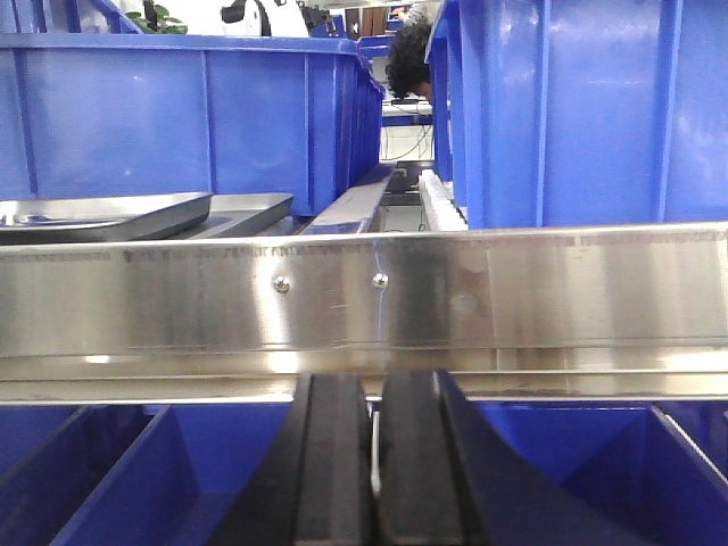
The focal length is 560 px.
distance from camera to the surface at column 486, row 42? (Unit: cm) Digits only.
31.7
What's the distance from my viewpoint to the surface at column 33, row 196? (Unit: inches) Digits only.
23.6
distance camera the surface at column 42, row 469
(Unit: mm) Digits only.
800
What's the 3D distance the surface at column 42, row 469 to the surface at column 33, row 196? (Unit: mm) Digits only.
426
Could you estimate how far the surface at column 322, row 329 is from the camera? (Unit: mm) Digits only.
318
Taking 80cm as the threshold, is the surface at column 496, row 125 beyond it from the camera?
No
